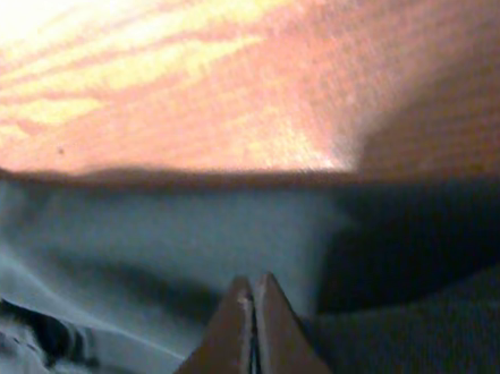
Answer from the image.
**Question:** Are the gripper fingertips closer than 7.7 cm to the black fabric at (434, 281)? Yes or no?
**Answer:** Yes.

